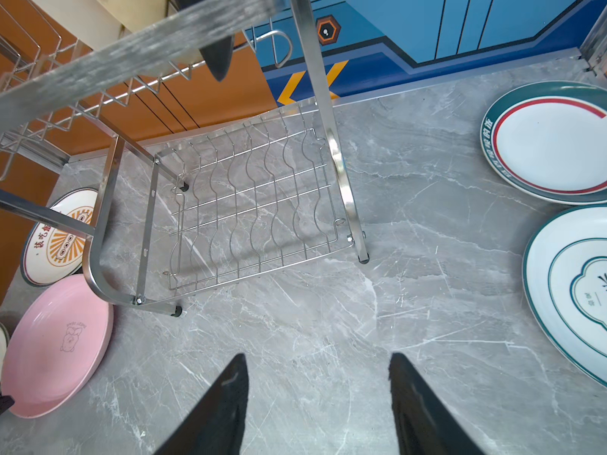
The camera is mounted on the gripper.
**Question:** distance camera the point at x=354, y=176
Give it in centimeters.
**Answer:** 42.9 centimeters

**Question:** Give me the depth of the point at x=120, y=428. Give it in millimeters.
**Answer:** 389 millimeters

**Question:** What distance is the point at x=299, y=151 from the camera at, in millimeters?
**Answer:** 483 millimeters

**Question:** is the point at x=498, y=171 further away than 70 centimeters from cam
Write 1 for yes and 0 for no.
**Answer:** 0

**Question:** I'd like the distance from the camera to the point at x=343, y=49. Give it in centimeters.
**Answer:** 45.0 centimeters

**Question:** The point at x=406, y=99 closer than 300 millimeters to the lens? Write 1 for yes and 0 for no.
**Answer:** 0

